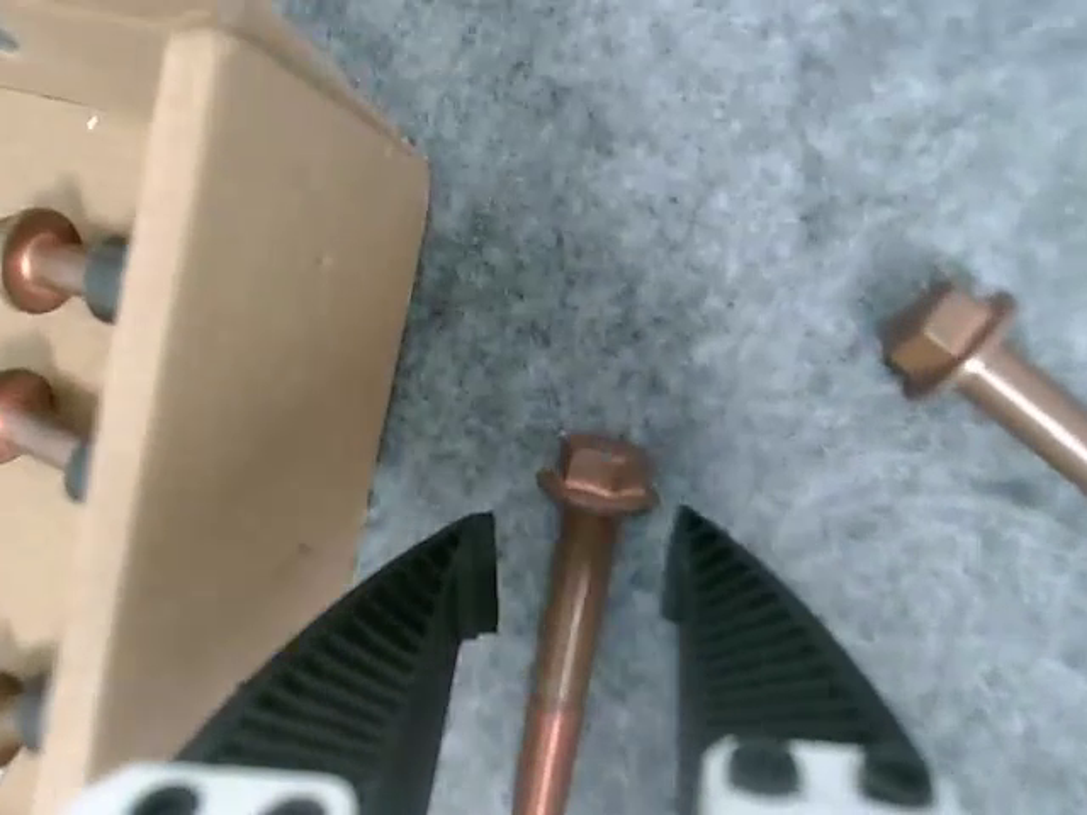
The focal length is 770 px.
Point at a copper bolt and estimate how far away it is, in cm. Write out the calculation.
Location: (576, 646)
Edges: (575, 757), (601, 436)
Apparent size = sqrt((601 - 575)^2 + (757 - 436)^2) = 322 px
Physical size: about 5.4 cm
Depth = focal length * physical size / apparent size = 770 * 5.4 / 322 = 12.9 cm
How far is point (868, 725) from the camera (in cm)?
8.1
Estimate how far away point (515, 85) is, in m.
0.13
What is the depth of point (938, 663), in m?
0.12
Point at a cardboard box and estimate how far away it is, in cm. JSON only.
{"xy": [257, 340], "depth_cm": 9.5}
